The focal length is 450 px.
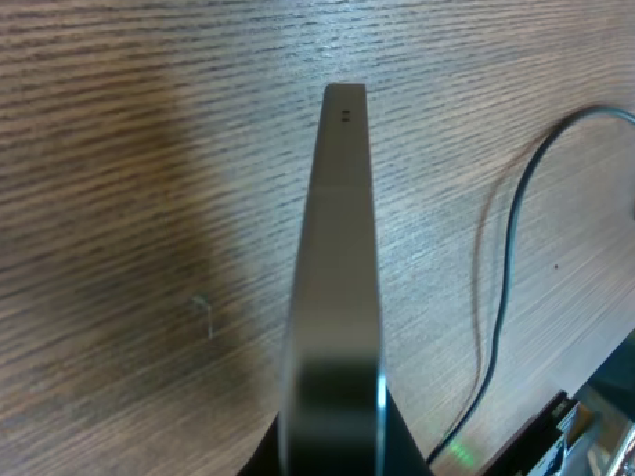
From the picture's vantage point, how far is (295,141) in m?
0.12

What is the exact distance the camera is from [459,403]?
0.959 ft

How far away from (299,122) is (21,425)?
10.1 cm

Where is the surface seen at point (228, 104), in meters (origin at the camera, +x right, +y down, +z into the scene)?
(-0.021, -0.031, 0.107)

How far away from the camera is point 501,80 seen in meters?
0.17

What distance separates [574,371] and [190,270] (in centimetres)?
51.6

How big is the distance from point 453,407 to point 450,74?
0.22 metres

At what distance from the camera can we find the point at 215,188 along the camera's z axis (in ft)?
0.37

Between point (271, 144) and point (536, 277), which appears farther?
point (536, 277)

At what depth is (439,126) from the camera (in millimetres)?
158

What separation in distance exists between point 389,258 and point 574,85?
0.426 feet

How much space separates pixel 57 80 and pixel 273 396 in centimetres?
12.2

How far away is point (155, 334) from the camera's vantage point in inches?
4.78

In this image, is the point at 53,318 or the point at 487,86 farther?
the point at 487,86

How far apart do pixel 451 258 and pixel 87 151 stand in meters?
0.16

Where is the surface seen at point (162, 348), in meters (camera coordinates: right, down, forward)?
(-0.042, 0.030, 0.125)

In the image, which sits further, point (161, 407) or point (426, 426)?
point (426, 426)

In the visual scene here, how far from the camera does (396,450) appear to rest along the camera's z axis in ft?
0.20

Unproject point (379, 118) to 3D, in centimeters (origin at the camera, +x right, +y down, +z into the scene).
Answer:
(1.9, -3.7, 13.8)

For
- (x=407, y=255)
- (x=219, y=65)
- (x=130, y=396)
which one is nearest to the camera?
(x=219, y=65)

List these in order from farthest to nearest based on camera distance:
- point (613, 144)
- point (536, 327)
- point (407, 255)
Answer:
point (536, 327), point (613, 144), point (407, 255)

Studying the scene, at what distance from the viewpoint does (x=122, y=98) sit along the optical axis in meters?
0.09

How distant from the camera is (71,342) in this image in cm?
10.8
